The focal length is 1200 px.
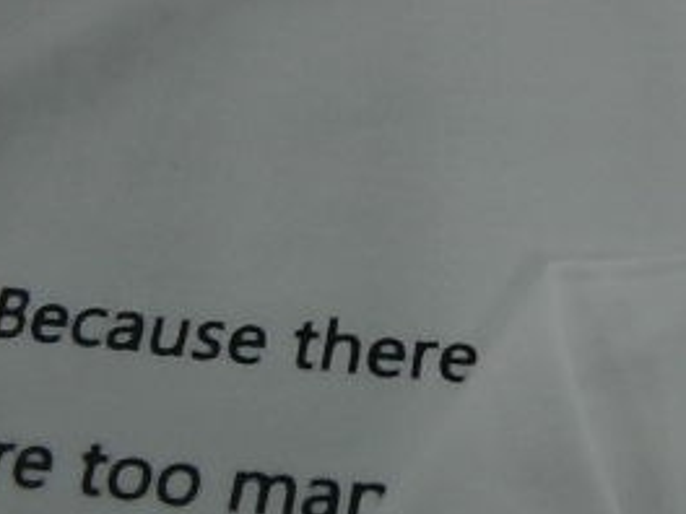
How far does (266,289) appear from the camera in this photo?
19.6 centimetres

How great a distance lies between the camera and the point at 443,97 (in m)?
0.20

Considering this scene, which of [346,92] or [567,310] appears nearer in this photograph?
[567,310]

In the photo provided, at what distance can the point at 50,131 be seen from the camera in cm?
21.4

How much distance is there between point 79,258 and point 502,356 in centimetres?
7.1

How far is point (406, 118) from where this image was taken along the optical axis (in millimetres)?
204

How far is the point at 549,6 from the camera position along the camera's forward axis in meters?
0.21

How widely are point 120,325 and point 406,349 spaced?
1.80 inches

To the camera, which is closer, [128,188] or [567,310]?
[567,310]

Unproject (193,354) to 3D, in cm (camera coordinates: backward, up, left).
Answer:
(-19.3, -1.5, 2.3)

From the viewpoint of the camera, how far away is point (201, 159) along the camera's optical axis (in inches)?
8.15

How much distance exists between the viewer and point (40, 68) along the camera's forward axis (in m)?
0.22

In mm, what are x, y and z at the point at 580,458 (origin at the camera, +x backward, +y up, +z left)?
(-175, -30, -35)

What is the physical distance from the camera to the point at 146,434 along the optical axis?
7.45 inches

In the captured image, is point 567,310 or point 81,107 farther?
point 81,107

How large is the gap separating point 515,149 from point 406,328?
3.6 centimetres

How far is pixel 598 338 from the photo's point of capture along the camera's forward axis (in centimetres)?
18.2

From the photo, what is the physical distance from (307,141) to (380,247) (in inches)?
0.94

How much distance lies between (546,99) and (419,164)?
0.03m

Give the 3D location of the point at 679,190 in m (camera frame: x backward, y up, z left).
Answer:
(-0.190, 0.011, -0.054)
